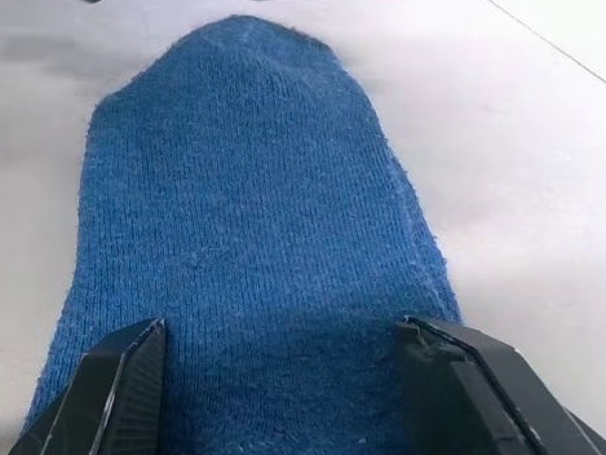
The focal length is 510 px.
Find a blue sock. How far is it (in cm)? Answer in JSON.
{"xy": [250, 215], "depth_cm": 11.8}
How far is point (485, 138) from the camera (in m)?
0.157
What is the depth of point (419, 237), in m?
0.116
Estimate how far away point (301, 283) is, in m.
0.106
